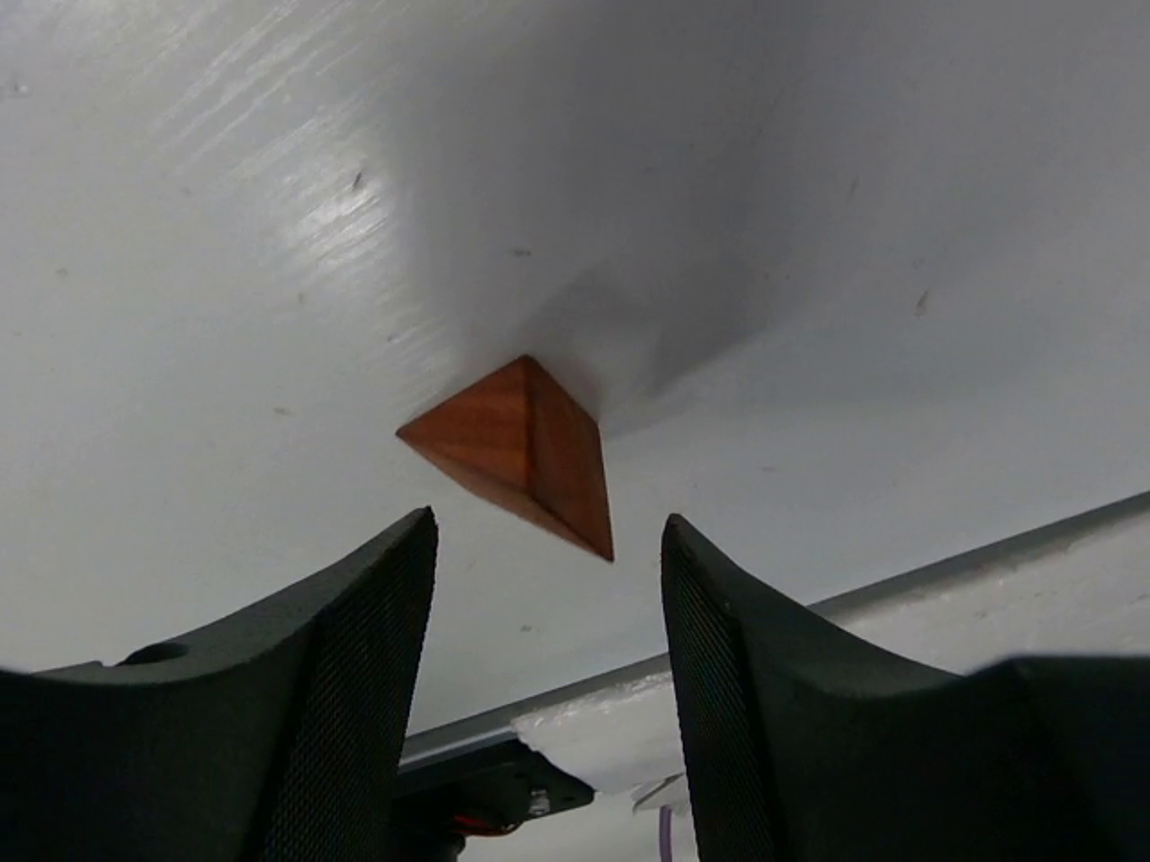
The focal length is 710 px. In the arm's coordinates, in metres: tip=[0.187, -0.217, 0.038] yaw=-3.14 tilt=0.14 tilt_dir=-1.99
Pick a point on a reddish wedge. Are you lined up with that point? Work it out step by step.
Reddish wedge: at (521, 449)
Where the gripper would land: (544, 519)
Gap right in the image ≈ -0.004 m
Gap up in the image ≈ 0.017 m
Image right, in the arm's axes = (cos(yaw), sin(yaw)) = (cos(-3.14), sin(-3.14)) = (-1.000, -0.002)
Image up, in the arm's axes = (-sin(yaw), cos(yaw)) = (0.002, -1.000)
Move = gap right × image right + gap up × image up = -0.004 × (-1.000, -0.002) + 0.017 × (0.002, -1.000) = (0.004, -0.017) m
Target = tip + move = (0.187, -0.217) + (0.004, -0.017) = (0.191, -0.234) m
Length of the move = √(0.004² + (-0.017)²) = 0.017 m
Lined up (within 0.02 m)? 0.017 < 0.02, so yes
